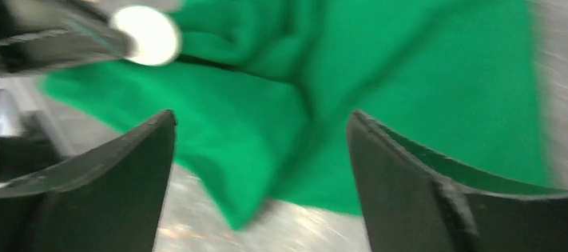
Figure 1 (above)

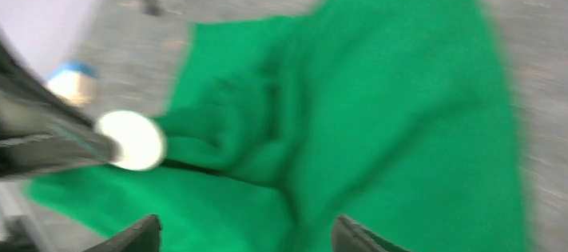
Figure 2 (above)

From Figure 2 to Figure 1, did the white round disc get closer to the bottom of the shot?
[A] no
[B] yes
A
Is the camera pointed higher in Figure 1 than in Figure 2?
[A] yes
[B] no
B
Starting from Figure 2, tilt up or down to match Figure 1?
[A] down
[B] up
A
